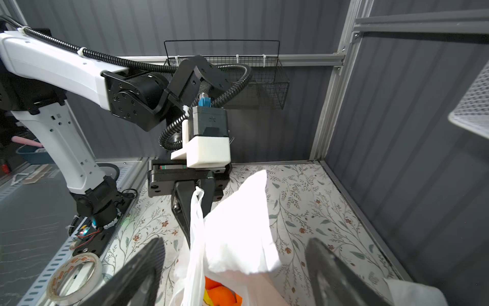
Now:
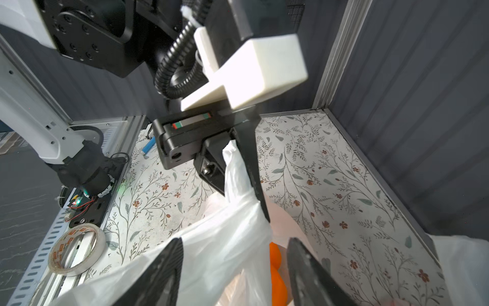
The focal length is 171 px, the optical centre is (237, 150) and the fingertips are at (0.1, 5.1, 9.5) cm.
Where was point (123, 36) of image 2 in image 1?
[155, 109]
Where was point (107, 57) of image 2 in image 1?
[141, 118]
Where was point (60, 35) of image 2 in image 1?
[115, 102]
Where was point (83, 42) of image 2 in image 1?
[128, 108]
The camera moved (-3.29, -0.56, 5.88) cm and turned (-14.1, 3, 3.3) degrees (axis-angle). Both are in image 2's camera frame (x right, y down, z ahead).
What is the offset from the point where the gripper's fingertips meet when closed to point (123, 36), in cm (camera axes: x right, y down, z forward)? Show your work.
Same point in image 1: (155, 109)
Lens distortion: small, but non-square pixels can throw off triangulation
Estimated depth ≈ 15.1 cm
Right of the camera ≈ -10.0 cm
Down from the camera ≈ -9.4 cm
From the fingertips = (right, down, depth) − fingertips = (-10.0, -9.4, 15.1) − (0.1, 5.1, 9.5) = (-10.1, -14.5, 5.6) cm
Would the fingertips close on that exact spot? no
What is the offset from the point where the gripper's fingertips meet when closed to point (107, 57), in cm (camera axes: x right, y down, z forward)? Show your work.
Same point in image 1: (141, 118)
Lens distortion: small, but non-square pixels can throw off triangulation
Estimated depth ≈ 15.9 cm
Right of the camera ≈ -12.0 cm
Down from the camera ≈ -8.1 cm
From the fingertips = (right, down, depth) − fingertips = (-12.0, -8.1, 15.9) − (0.1, 5.1, 9.5) = (-12.1, -13.2, 6.4) cm
Would the fingertips close on that exact spot? no
